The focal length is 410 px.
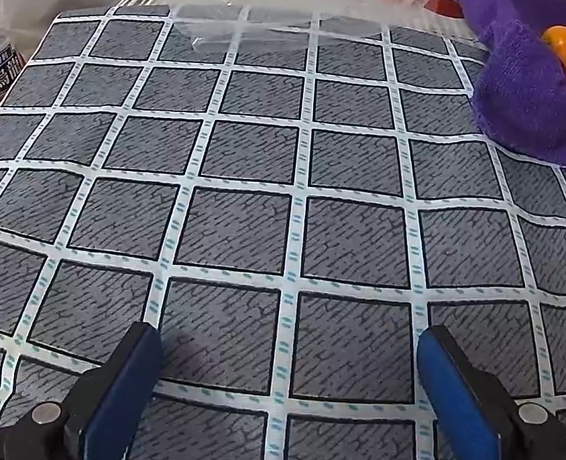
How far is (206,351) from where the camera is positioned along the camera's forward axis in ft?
0.374

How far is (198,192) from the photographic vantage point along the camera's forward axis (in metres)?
0.152

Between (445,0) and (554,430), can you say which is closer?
(554,430)

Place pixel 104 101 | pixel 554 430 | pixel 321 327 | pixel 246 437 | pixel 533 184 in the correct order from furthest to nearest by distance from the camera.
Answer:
pixel 104 101 > pixel 533 184 > pixel 321 327 > pixel 246 437 > pixel 554 430

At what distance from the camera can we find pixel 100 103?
0.183 m

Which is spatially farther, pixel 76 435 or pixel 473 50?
pixel 473 50

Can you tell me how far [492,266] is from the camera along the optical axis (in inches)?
5.19

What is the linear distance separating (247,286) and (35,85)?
0.172 meters

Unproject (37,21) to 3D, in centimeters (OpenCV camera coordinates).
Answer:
(-25.2, -21.2, 32.8)

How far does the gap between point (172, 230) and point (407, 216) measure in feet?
0.277

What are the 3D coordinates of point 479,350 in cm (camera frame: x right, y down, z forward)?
(6.1, 3.8, 11.4)

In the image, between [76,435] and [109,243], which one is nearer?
[76,435]

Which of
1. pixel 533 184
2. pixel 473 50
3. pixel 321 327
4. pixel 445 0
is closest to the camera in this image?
pixel 321 327

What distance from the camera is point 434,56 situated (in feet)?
0.708

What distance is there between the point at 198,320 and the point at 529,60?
6.62 inches

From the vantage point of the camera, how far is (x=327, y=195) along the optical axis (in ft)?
0.502

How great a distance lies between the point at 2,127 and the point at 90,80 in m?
0.054

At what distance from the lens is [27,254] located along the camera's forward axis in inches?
5.04

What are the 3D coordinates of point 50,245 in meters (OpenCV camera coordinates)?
(-0.083, 0.006, 0.132)

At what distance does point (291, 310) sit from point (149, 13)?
0.667ft

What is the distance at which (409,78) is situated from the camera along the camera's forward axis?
0.202 metres

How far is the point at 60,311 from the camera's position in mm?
116

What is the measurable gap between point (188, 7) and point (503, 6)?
0.205 metres
